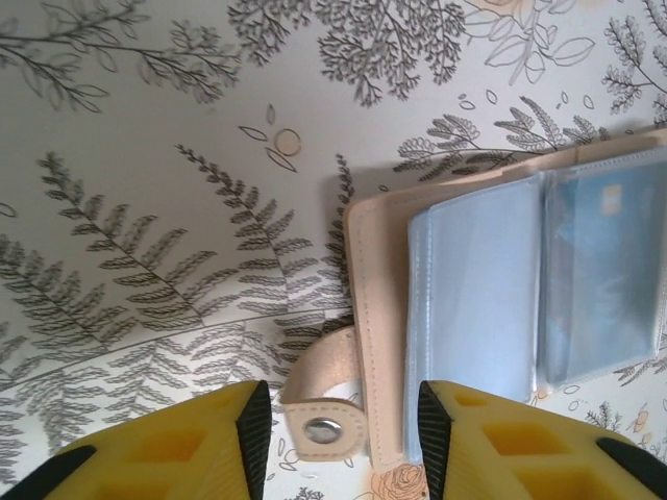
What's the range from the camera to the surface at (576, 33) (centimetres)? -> 14.2 centimeters
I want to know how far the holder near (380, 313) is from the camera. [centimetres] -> 13.2 centimeters
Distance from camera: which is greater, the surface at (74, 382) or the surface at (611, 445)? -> the surface at (74, 382)
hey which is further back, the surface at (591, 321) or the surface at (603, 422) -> the surface at (603, 422)
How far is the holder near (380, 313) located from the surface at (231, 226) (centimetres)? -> 5.5 centimeters
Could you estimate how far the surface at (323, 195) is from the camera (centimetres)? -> 12.0 centimeters
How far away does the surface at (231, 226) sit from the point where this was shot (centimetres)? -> 11.2 centimeters
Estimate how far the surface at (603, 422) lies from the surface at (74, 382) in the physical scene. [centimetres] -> 24.7 centimeters
